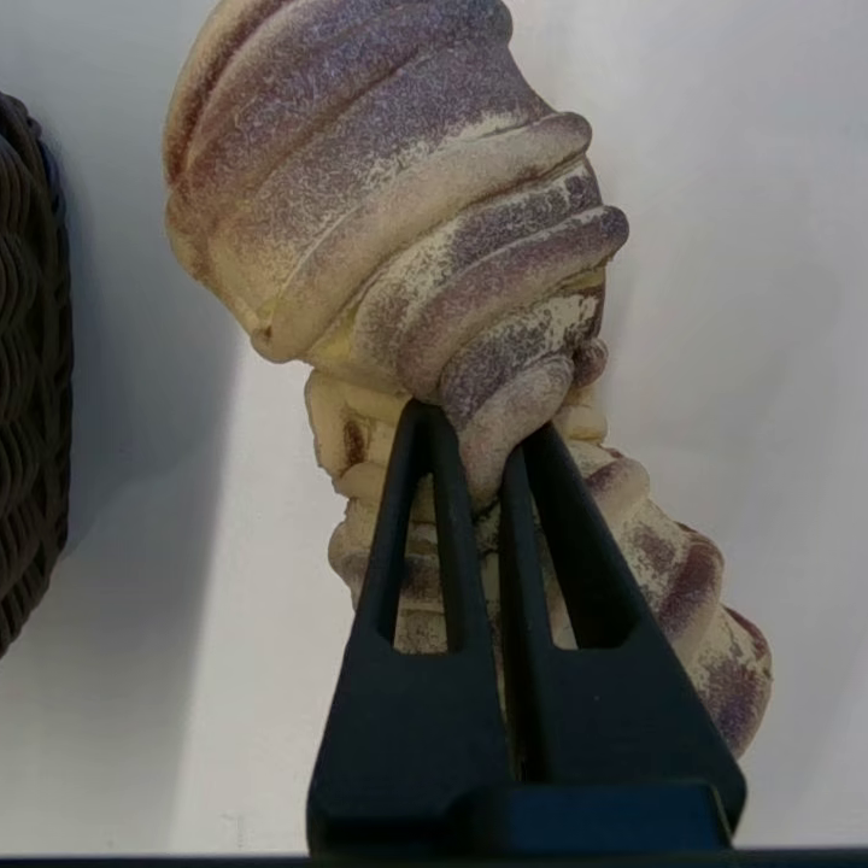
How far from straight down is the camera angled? 17 degrees
